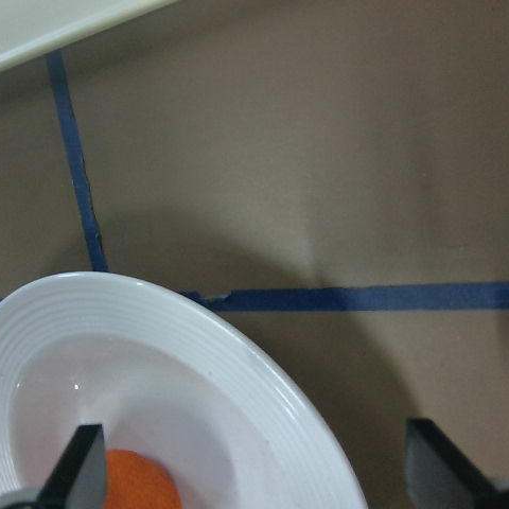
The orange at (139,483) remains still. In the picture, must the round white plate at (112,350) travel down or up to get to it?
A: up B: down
B

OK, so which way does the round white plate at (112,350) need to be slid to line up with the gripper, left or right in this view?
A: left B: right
B

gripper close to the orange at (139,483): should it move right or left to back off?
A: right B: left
A

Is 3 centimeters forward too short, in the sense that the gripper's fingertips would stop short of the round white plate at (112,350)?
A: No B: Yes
B

